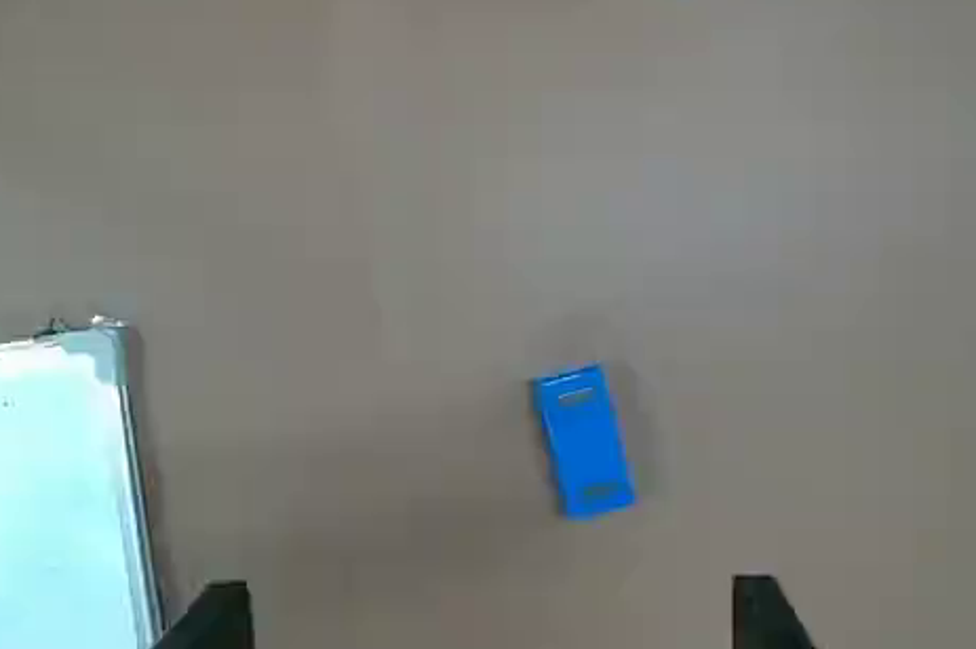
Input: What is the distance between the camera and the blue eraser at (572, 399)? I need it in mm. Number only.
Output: 612
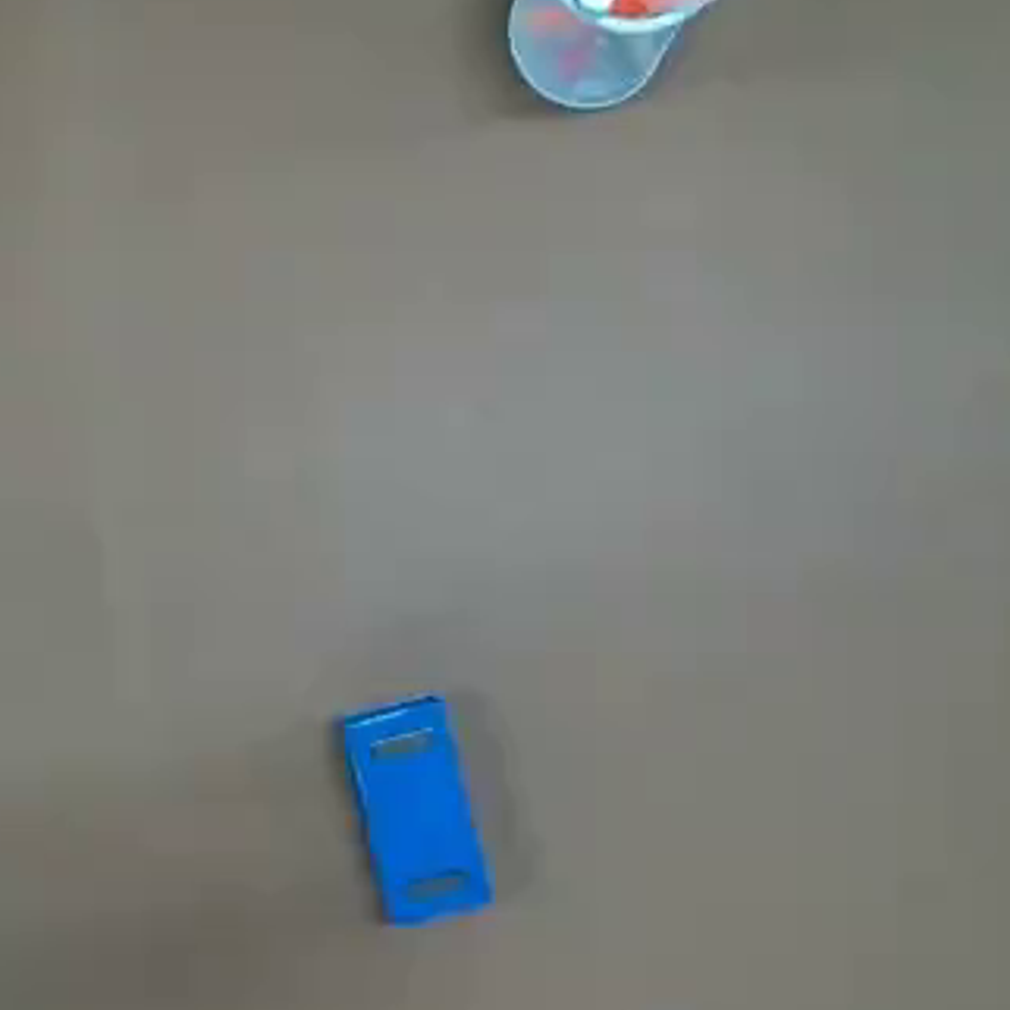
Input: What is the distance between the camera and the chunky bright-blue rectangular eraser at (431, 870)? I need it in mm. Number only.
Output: 606
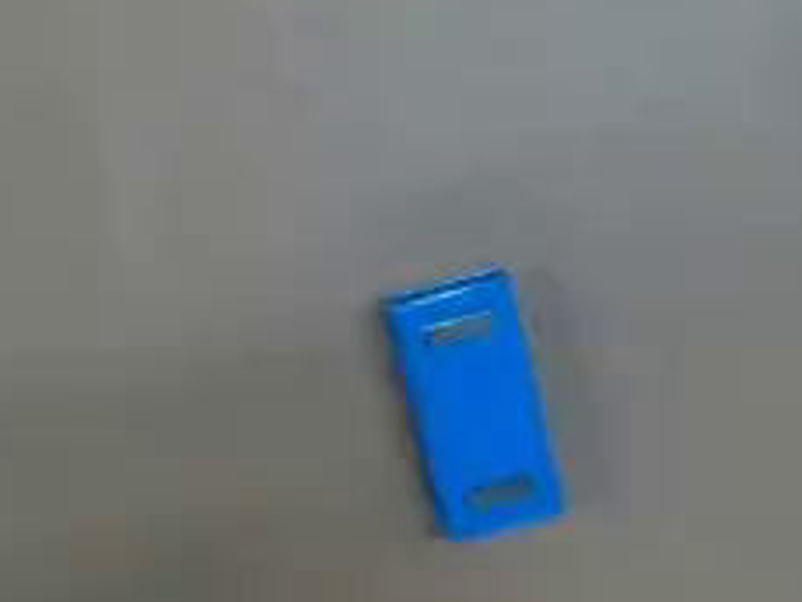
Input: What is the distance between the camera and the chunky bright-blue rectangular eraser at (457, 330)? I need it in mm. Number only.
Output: 568
